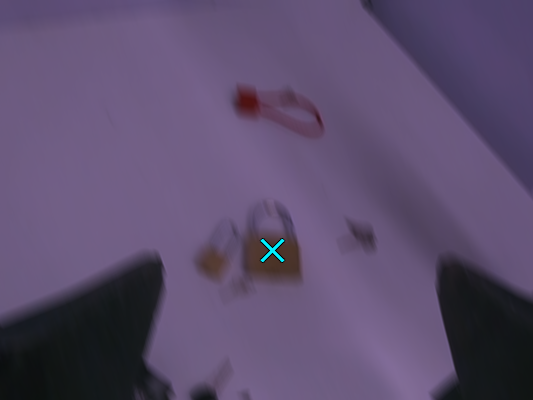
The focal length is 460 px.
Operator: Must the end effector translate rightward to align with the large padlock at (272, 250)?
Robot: No
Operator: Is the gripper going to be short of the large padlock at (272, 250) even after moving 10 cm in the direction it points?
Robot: Yes
